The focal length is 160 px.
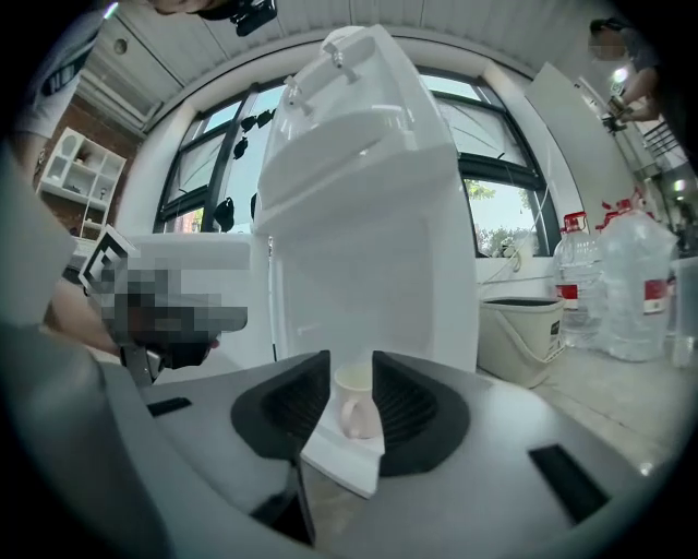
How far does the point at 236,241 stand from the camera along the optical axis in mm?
246

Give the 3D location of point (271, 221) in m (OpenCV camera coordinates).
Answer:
(-0.113, -0.076, 0.215)

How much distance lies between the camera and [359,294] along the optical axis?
344 millimetres

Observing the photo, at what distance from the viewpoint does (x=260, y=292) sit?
0.262 m

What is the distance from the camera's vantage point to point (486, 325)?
1.353 feet

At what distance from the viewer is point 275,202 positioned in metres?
0.202

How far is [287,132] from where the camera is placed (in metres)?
0.261

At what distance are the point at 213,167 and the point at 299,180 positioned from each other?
5.332 ft

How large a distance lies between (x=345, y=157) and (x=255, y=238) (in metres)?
0.208

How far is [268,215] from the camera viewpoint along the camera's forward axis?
8.44 inches

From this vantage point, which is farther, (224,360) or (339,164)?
(224,360)

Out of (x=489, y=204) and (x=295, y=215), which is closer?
(x=295, y=215)

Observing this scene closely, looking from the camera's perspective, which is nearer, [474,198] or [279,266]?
[279,266]

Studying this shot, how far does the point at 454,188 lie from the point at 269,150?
0.339 metres

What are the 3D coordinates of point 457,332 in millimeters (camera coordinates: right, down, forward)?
(92, 50, 122)

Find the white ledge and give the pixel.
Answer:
[340,458]

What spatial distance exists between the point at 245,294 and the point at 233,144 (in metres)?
1.683

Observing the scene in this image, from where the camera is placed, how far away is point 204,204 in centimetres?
99.1
